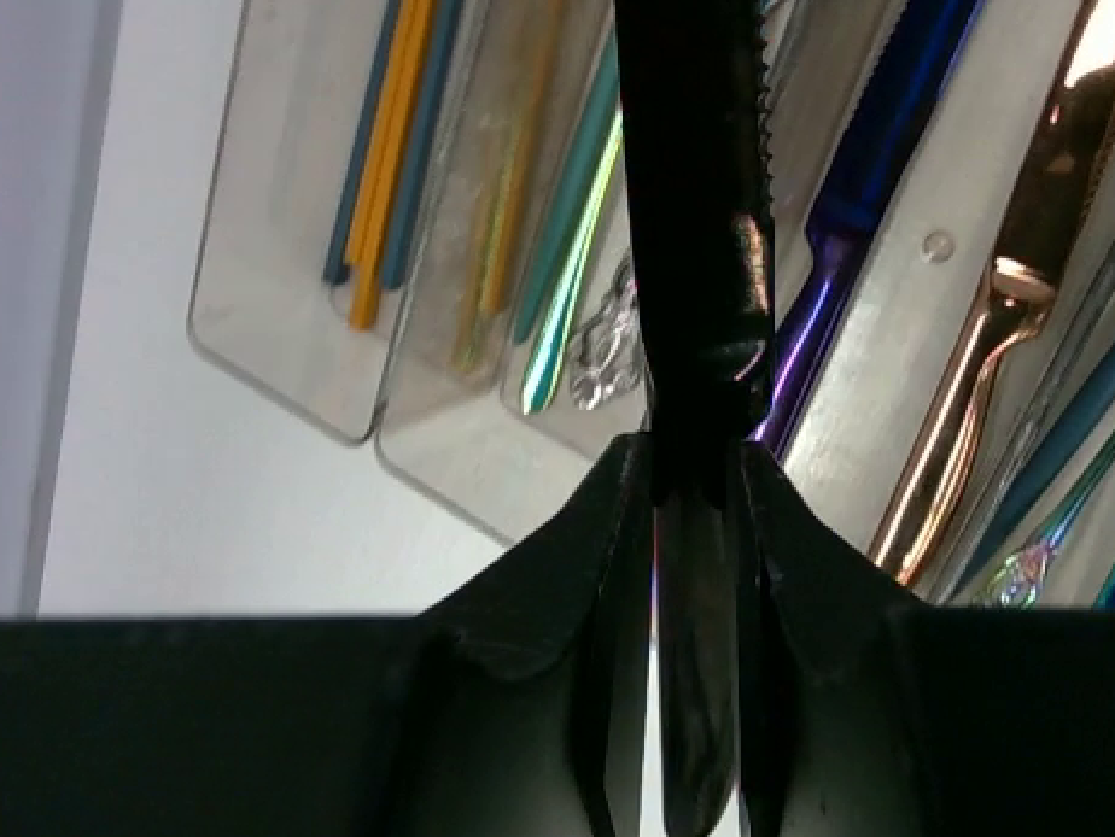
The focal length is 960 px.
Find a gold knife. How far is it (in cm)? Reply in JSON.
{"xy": [1075, 129], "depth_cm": 23.7}
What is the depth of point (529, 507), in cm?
32.8
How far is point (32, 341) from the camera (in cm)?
44.0
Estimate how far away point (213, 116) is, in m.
0.36
